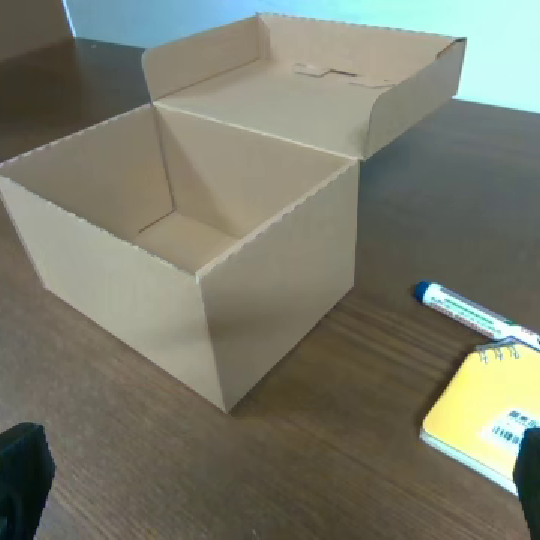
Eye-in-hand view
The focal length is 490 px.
Question: Suppose a robot drags the box near <180, 209> a little to the right. Relative to the image, is that away from the centre or toward the centre?
A) toward the centre
B) away from the centre
Answer: A

Question: Does the part of the box near <180, 209> lie within pixel columns width / 2 to width?
A) no
B) yes
Answer: A

